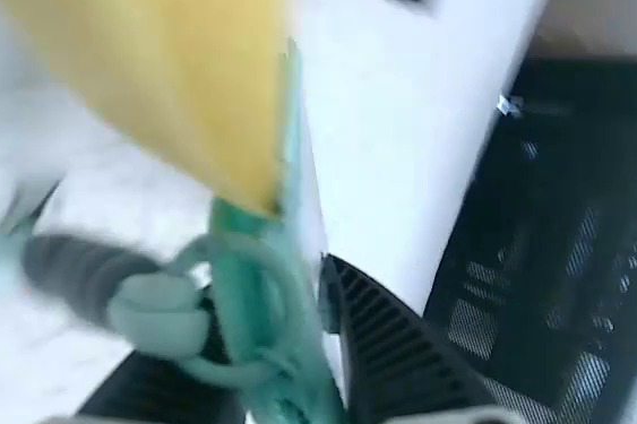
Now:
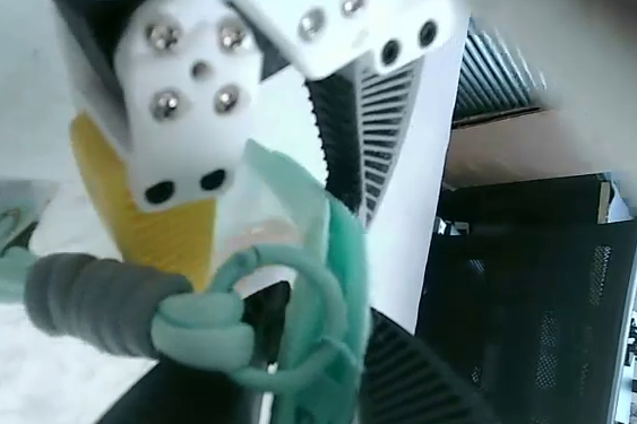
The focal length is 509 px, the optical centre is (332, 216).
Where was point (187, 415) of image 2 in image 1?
on the gripper
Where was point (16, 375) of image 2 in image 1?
out of view
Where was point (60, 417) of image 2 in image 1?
[41, 335]
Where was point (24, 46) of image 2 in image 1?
out of view
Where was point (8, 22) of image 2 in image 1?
out of view
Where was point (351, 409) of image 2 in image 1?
on the gripper
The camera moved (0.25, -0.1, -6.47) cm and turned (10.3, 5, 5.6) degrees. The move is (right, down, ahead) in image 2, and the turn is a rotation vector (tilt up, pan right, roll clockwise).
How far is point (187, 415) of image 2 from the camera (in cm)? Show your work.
In image 1: it moves with the camera, so can't triangulate
Estimated depth: about 8.5 cm
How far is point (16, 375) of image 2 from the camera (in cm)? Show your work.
In image 1: out of view, so can't triangulate
Estimated depth: about 24.1 cm
